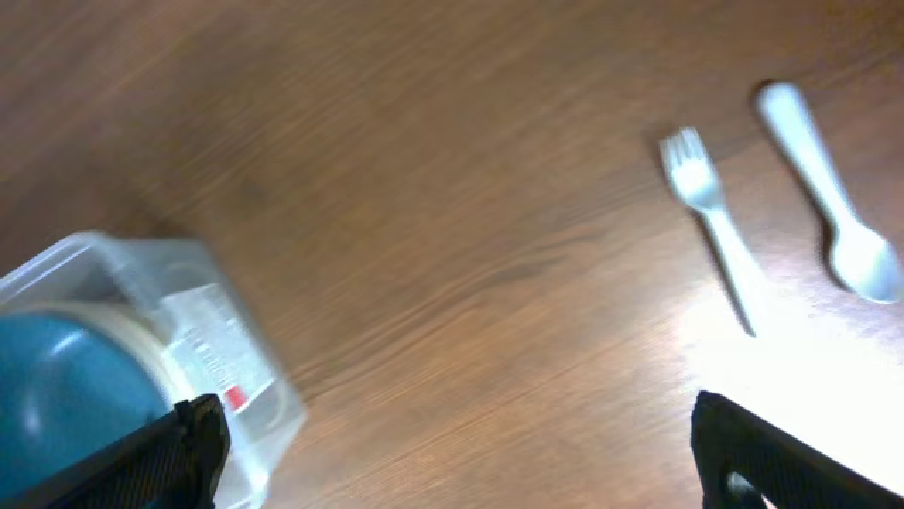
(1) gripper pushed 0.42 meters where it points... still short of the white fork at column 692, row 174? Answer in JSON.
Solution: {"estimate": false}
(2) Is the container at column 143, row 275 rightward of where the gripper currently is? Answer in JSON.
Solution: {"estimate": false}
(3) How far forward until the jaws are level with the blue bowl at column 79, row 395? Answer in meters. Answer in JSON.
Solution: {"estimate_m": 0.190}
